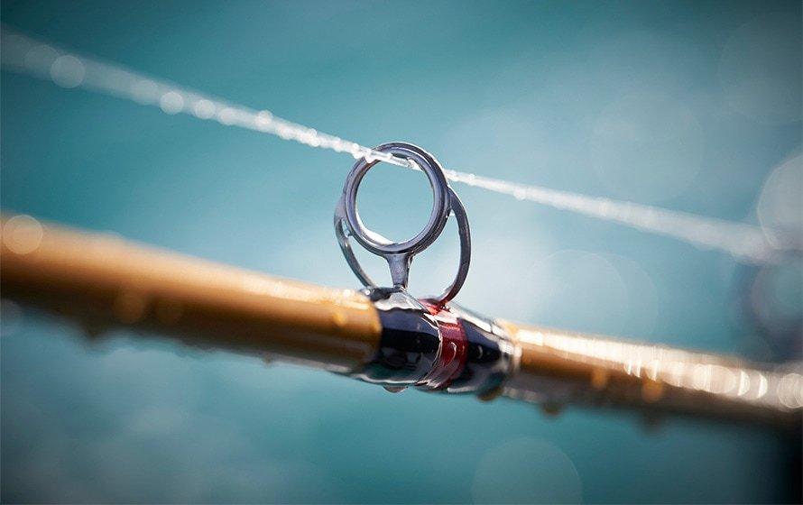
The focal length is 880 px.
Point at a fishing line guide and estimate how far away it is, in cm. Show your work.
Location: (414, 243)
Edges: (353, 168), (461, 287)
Span in the image = √((461 − 353)² + (287 − 168)²) = 161 px
Physical span ≈ 1.6 cm
Depth = focal length × physical span / span in the image = 880 × 1.6 / 161 = 8.7 cm
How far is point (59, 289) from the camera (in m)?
0.062
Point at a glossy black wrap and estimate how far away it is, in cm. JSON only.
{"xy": [401, 341], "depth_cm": 7.9}
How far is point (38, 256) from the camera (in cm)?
6.1
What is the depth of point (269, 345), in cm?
7.1
